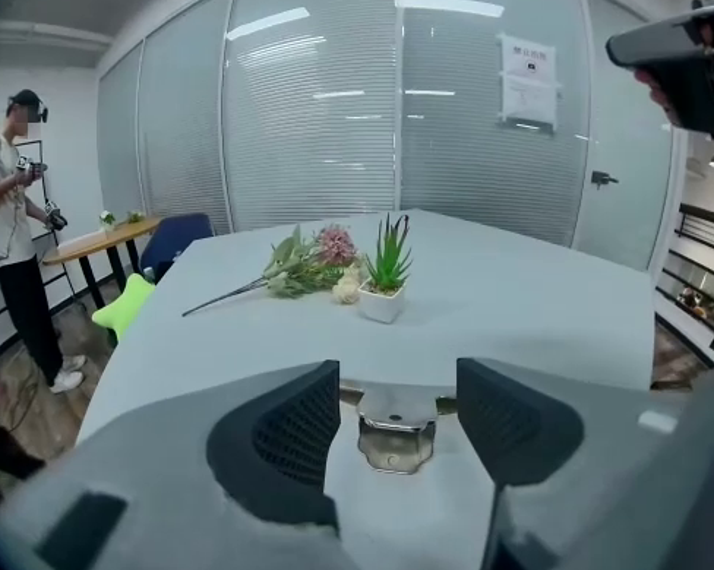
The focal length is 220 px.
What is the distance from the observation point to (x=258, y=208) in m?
1.298

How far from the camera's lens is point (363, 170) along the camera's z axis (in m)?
1.059

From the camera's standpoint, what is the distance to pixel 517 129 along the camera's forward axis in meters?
0.762

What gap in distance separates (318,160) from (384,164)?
0.360 meters

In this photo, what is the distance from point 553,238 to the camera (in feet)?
3.175

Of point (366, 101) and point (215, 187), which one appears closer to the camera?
point (366, 101)

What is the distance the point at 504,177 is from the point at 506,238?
60.0 centimetres

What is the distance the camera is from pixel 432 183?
101.2 cm

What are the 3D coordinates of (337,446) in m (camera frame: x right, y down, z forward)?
(-0.020, 0.132, 0.165)

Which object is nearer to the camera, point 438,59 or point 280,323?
point 280,323

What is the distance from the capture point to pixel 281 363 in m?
0.252

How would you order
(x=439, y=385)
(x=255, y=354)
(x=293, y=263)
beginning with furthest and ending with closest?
1. (x=293, y=263)
2. (x=255, y=354)
3. (x=439, y=385)

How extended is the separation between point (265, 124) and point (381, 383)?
1.400m

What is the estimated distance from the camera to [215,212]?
54.22 inches

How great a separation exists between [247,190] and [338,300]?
1264 mm

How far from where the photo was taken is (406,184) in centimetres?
104.8

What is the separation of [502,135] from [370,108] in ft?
2.274

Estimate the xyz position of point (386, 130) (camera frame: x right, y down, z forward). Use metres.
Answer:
(0.125, -0.766, 0.934)

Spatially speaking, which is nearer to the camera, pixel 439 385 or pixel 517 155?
pixel 439 385

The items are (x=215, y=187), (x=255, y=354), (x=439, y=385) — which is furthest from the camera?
(x=215, y=187)

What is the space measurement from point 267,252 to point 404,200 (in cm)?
78.6

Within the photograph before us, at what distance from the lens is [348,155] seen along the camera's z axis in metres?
1.037

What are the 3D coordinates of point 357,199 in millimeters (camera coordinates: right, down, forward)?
(-6, -461, 1143)
